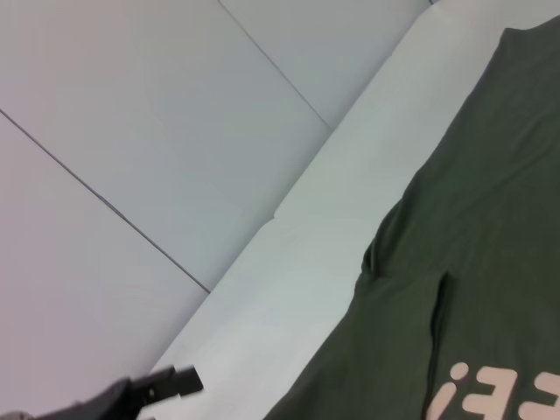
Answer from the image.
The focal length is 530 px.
Prompt: Which is farther out, the point at (515, 231) or the point at (519, 348)?
Response: the point at (515, 231)

Prompt: which one is more distant the point at (497, 267) or the point at (296, 375)
Response: The more distant is the point at (296, 375).

Prompt: Estimate depth: the point at (515, 62). No need to be exact.
Response: It's about 63 cm away.

